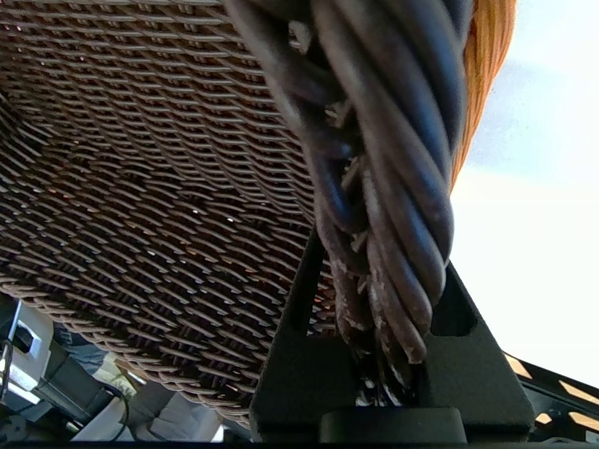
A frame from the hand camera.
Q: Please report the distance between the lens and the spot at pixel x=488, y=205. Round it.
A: 27 centimetres
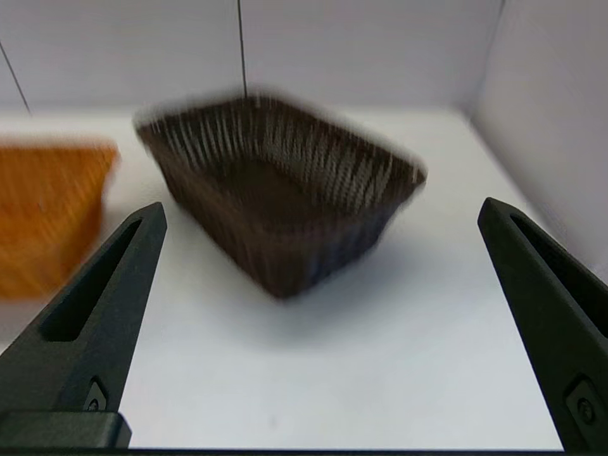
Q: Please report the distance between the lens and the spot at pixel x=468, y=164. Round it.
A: 56 centimetres
